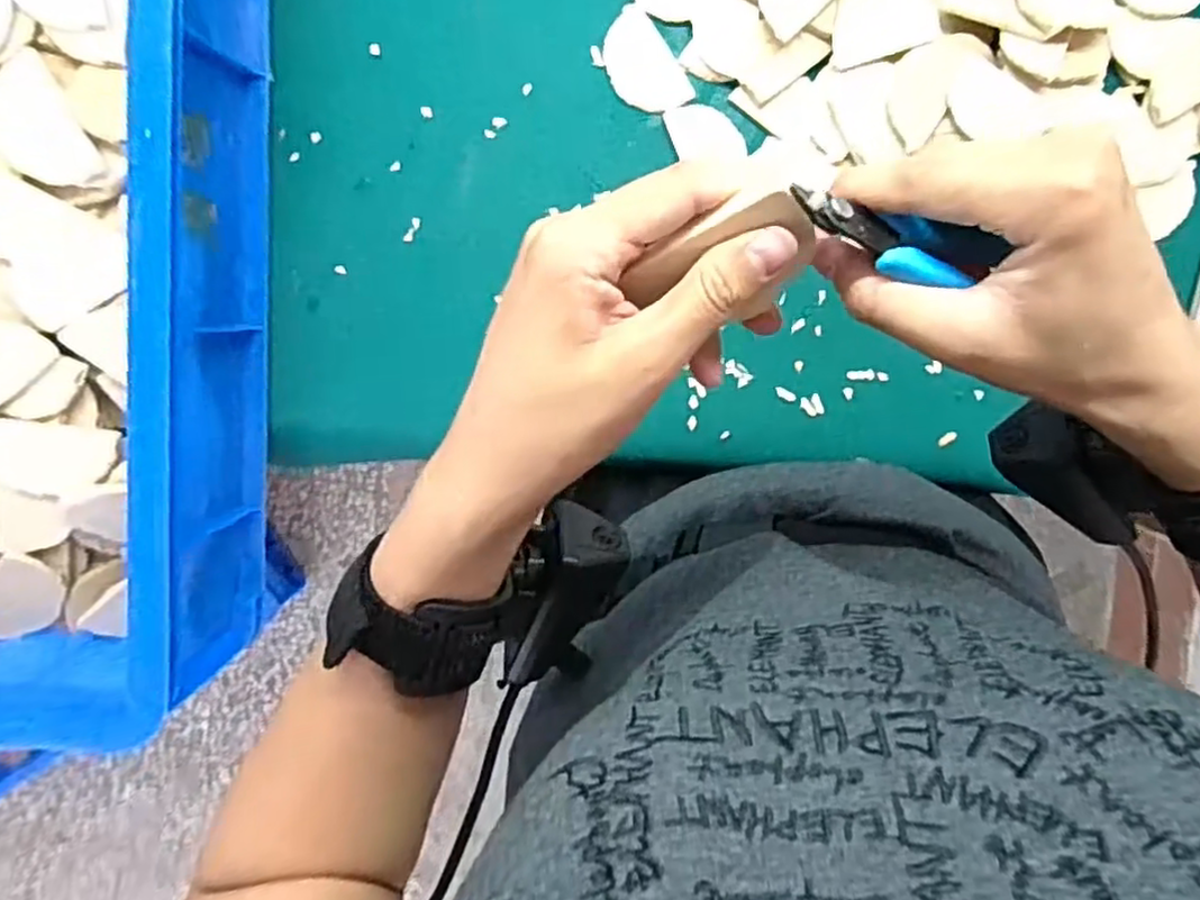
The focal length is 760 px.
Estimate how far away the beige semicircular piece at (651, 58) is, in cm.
50.6
